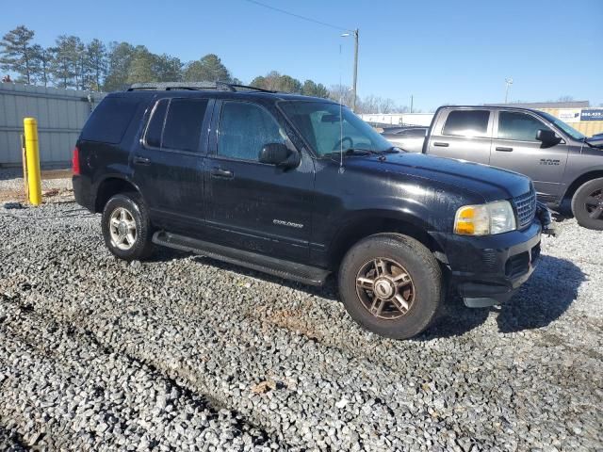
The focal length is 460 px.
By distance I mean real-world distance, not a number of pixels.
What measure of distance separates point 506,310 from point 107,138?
460 centimetres

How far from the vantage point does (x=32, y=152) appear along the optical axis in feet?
29.2

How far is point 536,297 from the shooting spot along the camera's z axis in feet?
15.1

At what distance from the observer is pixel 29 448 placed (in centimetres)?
239

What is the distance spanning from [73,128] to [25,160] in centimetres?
912

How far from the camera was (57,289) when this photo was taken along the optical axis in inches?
177

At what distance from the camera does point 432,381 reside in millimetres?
3064

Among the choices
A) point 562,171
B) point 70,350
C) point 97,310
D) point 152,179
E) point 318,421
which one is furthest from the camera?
point 562,171

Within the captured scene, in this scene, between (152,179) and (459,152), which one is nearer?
(152,179)

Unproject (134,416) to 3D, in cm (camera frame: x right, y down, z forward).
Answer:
(-94, 107, 261)

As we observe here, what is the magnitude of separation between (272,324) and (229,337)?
16.5 inches

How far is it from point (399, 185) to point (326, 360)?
141 centimetres

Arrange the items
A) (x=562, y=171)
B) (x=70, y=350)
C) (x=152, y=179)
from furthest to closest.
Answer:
(x=562, y=171)
(x=152, y=179)
(x=70, y=350)

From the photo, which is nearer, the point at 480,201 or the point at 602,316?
the point at 480,201

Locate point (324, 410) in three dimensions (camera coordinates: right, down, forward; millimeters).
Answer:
(135, 1080, 2715)

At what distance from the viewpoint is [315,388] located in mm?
2938

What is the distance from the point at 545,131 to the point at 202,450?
739 centimetres

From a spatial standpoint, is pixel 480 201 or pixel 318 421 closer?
pixel 318 421

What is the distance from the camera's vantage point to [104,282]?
4.70m

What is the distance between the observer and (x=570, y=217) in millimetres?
8539

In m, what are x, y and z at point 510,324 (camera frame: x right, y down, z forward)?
(1.80, 0.85, 4.00)

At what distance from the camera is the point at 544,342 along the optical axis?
3693 millimetres

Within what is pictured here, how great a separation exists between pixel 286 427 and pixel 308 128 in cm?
256
